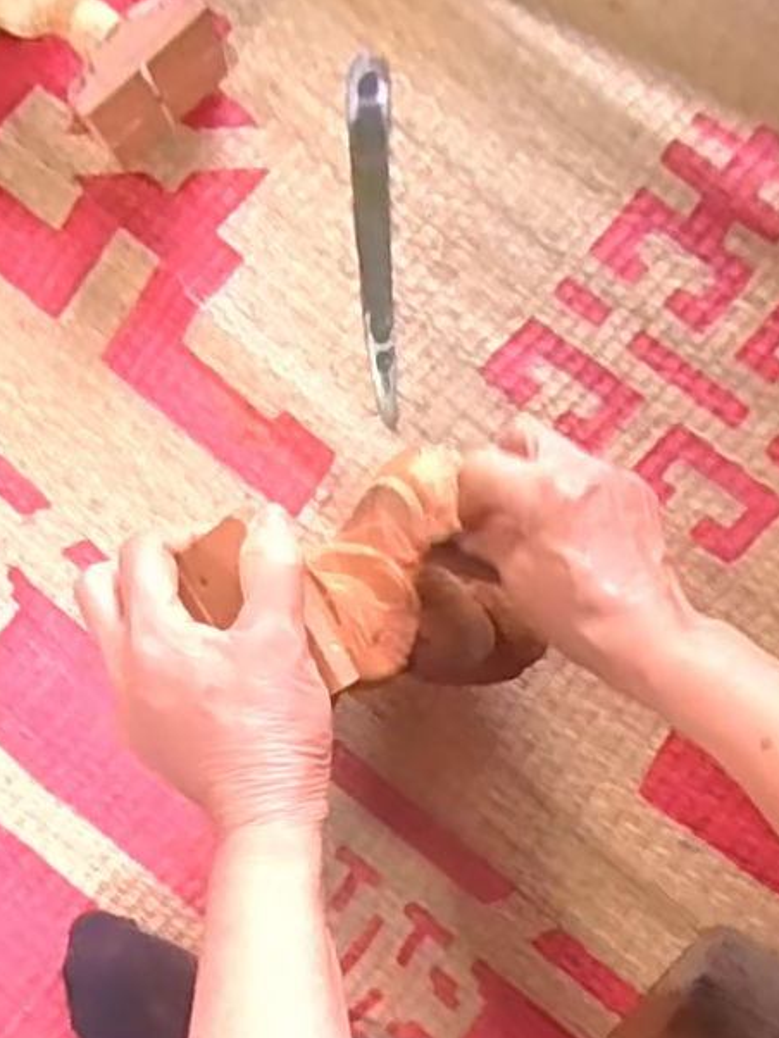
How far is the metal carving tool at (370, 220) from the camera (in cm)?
60.4
